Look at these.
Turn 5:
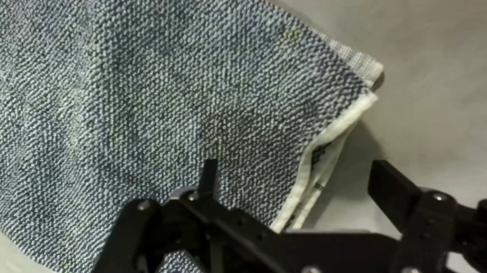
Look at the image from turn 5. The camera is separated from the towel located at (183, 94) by 17.9 cm.
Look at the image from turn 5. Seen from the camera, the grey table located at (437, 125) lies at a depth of 17.7 cm.
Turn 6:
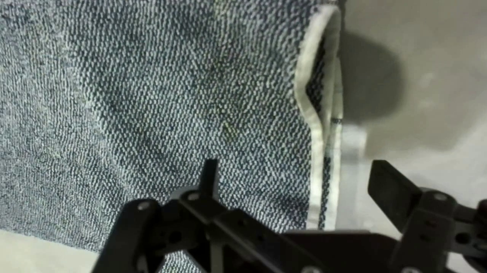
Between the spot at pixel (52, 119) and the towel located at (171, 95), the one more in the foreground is the towel located at (171, 95).
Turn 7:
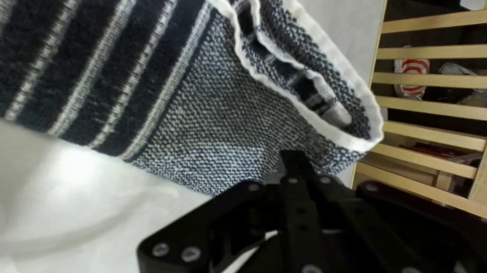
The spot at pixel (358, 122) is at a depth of 16.8 cm.
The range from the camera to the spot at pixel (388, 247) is 7.8 cm.
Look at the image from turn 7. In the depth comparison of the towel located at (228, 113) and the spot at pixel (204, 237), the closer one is the spot at pixel (204, 237).
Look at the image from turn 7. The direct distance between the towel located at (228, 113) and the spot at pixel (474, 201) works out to 69.3 cm.
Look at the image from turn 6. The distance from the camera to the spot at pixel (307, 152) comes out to 17.6 cm.
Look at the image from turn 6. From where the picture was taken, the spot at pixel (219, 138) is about 19.2 cm away.
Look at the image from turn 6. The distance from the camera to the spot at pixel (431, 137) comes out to 17.0 cm.
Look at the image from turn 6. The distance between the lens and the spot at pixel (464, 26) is 14.5 cm.
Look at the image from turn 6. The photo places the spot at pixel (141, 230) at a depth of 9.4 cm.
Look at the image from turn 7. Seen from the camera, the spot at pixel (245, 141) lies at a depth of 18.6 cm.
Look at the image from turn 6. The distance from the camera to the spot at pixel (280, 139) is 17.9 cm.
